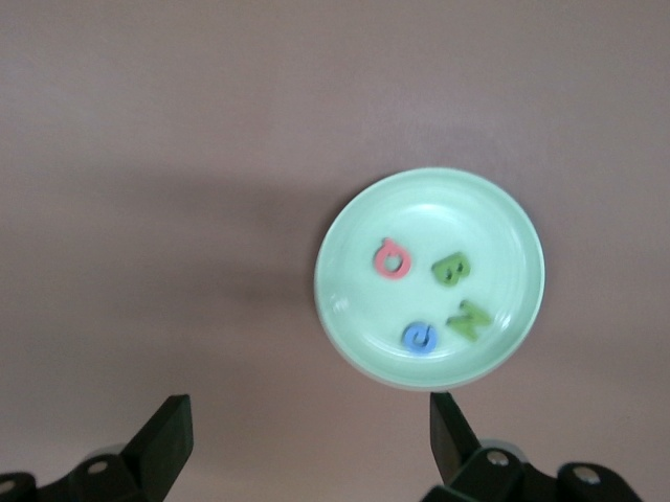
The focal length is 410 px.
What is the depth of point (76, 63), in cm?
35.4
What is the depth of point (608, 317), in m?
0.38
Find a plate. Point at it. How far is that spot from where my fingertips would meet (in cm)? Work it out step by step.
Where the fingertips would meet: at (310, 400), depth ≈ 16.4 cm
Plate: at (429, 274), depth ≈ 37.5 cm
Ahead = object depth - fingertip depth = 37.5 - 16.4 = 21.1 cm
Right of the fingertips ≈ 9.6 cm
Down from the fingertips ≈ -3.9 cm
Total distance = sqrt(ahead^2 + right^2 + down^2) = sqrt(21.1^2 + 9.6^2 + (-3.9)^2) = 23.5 cm
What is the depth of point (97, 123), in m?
0.36
